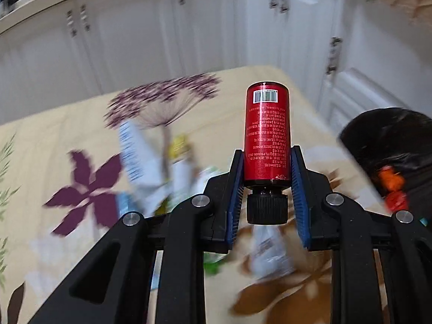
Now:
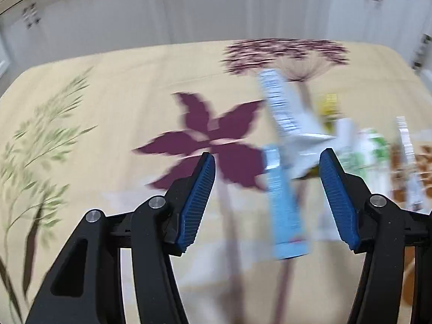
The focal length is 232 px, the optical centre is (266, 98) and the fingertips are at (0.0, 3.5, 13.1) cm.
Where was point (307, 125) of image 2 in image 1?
[149, 172]
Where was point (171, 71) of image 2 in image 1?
[68, 131]
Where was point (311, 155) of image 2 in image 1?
[155, 200]
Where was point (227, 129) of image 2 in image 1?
[101, 180]
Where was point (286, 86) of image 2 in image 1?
[138, 135]
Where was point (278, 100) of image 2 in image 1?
[128, 151]
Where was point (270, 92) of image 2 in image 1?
[123, 145]
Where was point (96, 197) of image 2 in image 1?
[24, 245]
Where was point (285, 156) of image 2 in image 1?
[137, 202]
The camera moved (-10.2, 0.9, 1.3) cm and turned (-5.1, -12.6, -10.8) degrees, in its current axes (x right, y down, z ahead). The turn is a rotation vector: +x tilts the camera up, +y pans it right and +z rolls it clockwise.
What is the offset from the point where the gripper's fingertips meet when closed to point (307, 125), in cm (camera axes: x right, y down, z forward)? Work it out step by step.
In image 1: (149, 172)
Lens distortion: too large to triangulate
Estimated depth ≈ 18.3 cm
Right of the camera = (x - centre x) * depth / focal length = (307 - 266) * 18.3 / 232 = 3.2 cm
Down from the camera = (y - centre y) * depth / focal length = (125 - 98) * 18.3 / 232 = 2.1 cm
From the fingertips = (right, down, depth) - fingertips = (3.2, 2.1, 18.3) - (0.0, 3.5, 13.1) = (3.2, -1.4, 5.2) cm
Is that point where the fingertips would close? no
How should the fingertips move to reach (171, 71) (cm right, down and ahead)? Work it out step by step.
In image 1: (68, 131)
Lens distortion: too large to triangulate
Estimated depth ≈ 27.2 cm
Right of the camera ≈ -12.0 cm
Down from the camera ≈ -3.4 cm
From the fingertips = (right, down, depth) - fingertips = (-12.0, -3.4, 27.2) - (0.0, 3.5, 13.1) = (-12.0, -6.9, 14.1) cm
Is that point where the fingertips would close? no
